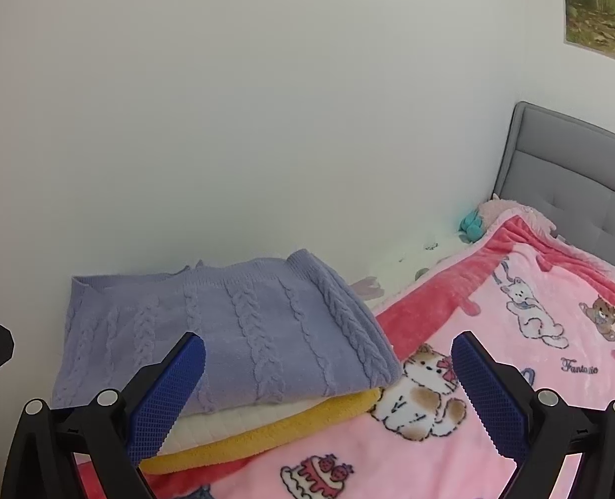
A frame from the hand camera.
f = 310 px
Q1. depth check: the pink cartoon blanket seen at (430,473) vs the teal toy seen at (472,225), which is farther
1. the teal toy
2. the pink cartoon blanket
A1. 1

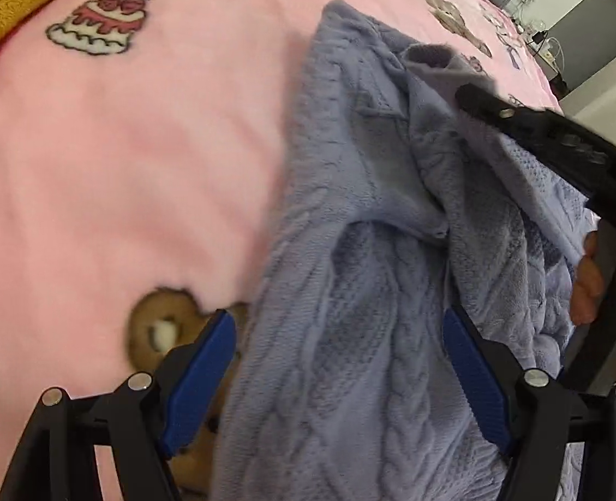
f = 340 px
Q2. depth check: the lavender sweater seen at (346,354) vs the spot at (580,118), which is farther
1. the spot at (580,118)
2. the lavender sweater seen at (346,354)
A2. 1

